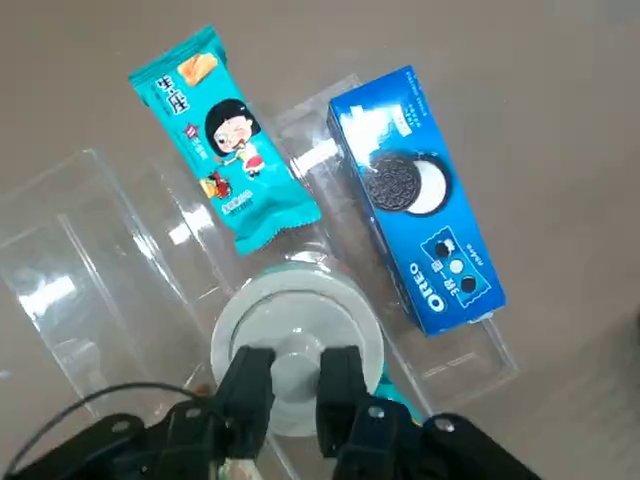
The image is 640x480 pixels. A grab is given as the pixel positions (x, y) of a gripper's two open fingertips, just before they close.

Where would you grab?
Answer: [[187, 181], [281, 123]]

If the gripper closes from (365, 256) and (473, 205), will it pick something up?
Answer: Yes

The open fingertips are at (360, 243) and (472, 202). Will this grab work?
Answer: Yes

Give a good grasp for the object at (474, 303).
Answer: [[356, 233], [464, 184]]

